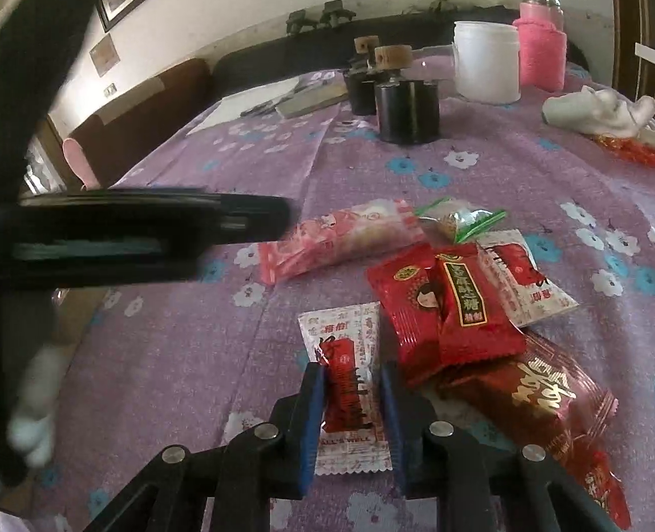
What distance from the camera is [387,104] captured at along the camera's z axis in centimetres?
23.8

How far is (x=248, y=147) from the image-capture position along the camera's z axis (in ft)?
1.164

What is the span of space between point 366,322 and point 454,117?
0.246m

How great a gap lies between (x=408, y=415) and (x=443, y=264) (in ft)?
0.253

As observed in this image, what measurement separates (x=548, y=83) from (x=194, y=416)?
1.799ft

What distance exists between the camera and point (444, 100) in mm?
300

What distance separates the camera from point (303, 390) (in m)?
0.096

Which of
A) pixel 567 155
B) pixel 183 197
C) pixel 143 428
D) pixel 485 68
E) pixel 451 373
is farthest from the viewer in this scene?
pixel 485 68

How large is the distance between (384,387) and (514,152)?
0.223m

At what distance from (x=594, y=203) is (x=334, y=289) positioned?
0.193 m

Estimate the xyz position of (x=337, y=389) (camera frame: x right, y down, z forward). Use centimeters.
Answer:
(0.3, 4.6, 11.1)

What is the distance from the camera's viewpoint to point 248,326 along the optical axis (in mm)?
163

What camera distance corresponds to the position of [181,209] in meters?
0.073

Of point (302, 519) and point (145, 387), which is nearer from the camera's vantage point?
point (302, 519)

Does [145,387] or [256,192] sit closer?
[145,387]

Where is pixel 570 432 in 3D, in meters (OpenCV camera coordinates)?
(0.083, 0.056, 0.071)

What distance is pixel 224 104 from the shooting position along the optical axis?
1.913 ft

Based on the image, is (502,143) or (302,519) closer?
(302,519)

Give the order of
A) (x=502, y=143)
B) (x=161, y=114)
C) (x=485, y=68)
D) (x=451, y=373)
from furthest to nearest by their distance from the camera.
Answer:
(x=161, y=114)
(x=485, y=68)
(x=502, y=143)
(x=451, y=373)

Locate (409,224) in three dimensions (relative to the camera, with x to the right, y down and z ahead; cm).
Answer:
(4.6, -2.4, 17.1)

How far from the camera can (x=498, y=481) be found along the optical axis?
0.054 metres

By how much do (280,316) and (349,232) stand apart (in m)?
0.059

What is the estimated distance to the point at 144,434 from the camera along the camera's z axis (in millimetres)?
129
